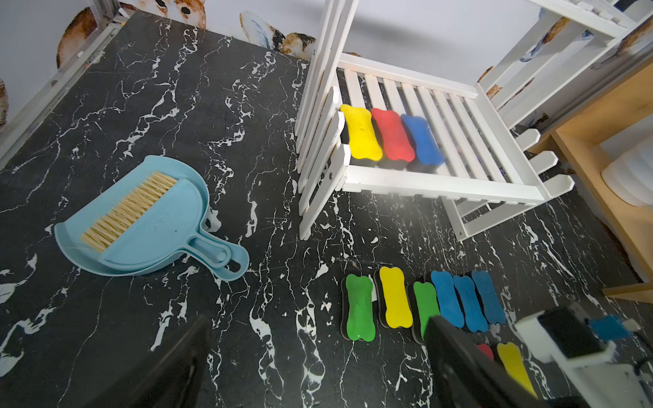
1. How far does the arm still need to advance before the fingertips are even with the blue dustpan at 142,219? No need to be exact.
about 0.17m
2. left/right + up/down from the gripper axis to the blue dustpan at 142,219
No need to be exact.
0.21m left and 0.05m down
